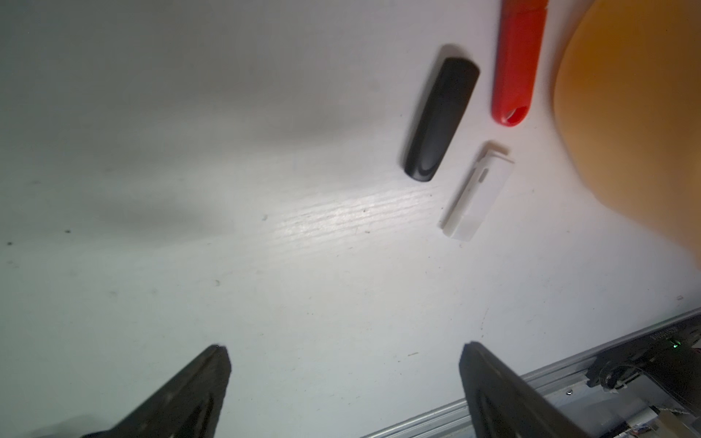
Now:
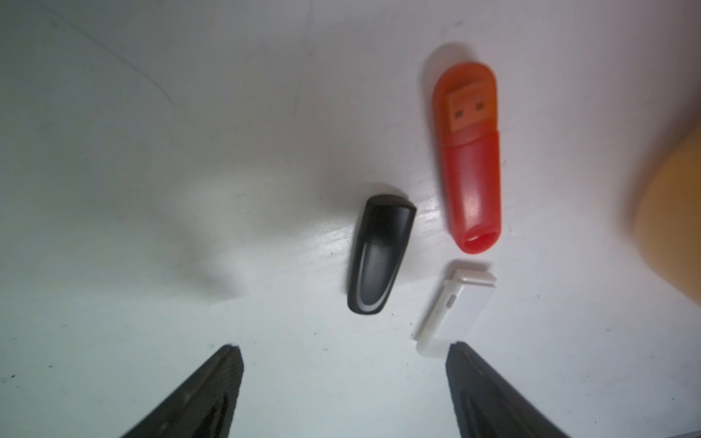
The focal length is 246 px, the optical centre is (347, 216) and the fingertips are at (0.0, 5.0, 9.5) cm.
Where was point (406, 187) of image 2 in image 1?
[473, 51]
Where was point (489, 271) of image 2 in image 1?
[508, 156]
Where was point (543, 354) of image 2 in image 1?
[526, 250]
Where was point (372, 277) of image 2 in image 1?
[436, 137]
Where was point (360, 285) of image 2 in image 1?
[425, 145]
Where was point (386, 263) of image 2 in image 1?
[450, 122]
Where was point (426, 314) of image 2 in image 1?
[457, 196]
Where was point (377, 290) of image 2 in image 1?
[436, 152]
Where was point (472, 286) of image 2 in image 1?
[501, 160]
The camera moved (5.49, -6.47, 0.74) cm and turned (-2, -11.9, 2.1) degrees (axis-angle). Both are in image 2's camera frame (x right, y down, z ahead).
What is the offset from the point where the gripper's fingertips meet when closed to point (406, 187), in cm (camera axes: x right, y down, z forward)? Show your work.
Same point in image 1: (473, 51)
Lens distortion: small
With the camera's turn undone = (473, 51) rotated by (2, 11.9, -2.1) degrees = (543, 6)
Parallax in y = 6 - 187 = -181 px
Pixels from centre = 6 - 216 = -210 px
Depth = (focal length × move down - pixels from centre × move ahead) / parallax = (246 × (-6.47) - (-210) × 0.74) / (-181) = (-1591.62 - (-155.4)) / (-181) = -1436.22 / (-181) = 7.9 cm
Right of the camera = (x - centre x) × depth / focal length = (406 - 347) × 7.9 / 246 = 1.9 cm
Down from the camera = (y - centre y) × depth / focal length = (187 - 216) × 7.9 / 246 = -0.9 cm
Offset = (right, down, depth) - fingertips = (1.9, -0.9, 7.9) - (0.0, 5.0, 9.5) = (1.9, -5.9, -1.6) cm
Between the fingers? no
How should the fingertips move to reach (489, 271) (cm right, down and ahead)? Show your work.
Same point in image 1: (508, 156)
Lens distortion: small
With the camera's turn undone = (508, 156) rotated by (2, 11.9, -2.1) degrees = (593, 127)
Parallax in y = 127 - 271 = -144 px
Pixels from centre = 127 - 216 = -89 px
Depth = (focal length × move down - pixels from centre × move ahead) / parallax = (246 × (-6.47) - (-89) × 0.74) / (-144) = (-1591.62 - (-65.86)) / (-144) = -1525.76 / (-144) = 10.6 cm
Right of the camera ≈ 6.1 cm
Down from the camera ≈ 2.2 cm
Offset = (right, down, depth) - fingertips = (6.1, 2.2, 10.6) - (0.0, 5.0, 9.5) = (6.1, -2.8, 1.1) cm
Between the fingers? no
